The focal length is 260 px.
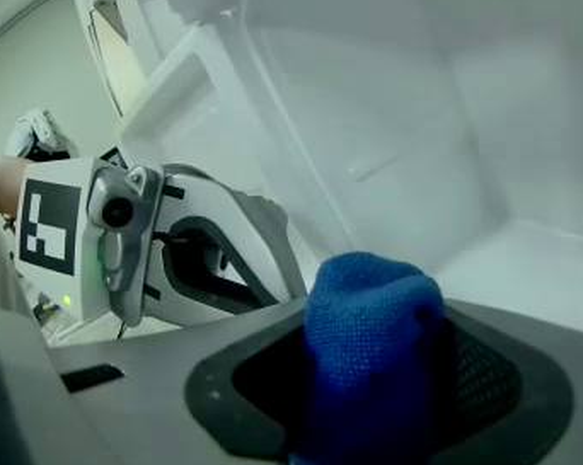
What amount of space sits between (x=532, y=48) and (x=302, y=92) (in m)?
0.191

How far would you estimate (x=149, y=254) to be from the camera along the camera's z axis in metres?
0.165

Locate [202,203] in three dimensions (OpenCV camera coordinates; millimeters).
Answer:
(-52, -15, 153)

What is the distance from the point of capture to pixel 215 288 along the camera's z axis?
162mm

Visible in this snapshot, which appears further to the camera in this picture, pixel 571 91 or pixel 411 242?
pixel 411 242

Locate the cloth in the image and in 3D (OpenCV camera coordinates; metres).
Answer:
[370,382], at (0.024, 0.052, 0.083)

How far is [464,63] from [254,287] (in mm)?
252

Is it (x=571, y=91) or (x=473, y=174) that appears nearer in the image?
(x=571, y=91)

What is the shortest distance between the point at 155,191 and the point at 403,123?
0.672 ft

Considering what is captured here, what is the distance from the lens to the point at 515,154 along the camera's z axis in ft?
0.565

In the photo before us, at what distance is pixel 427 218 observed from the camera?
0.751ft

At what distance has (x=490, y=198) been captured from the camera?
21.6cm

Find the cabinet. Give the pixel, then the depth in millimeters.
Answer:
(558,106), 110 millimeters

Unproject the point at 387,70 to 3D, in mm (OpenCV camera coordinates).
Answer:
(80, -145, 190)

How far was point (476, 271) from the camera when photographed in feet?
0.692

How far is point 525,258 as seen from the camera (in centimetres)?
18.0

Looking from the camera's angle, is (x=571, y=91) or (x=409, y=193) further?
(x=409, y=193)

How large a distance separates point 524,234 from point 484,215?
1.81 inches

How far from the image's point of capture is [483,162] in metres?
0.209
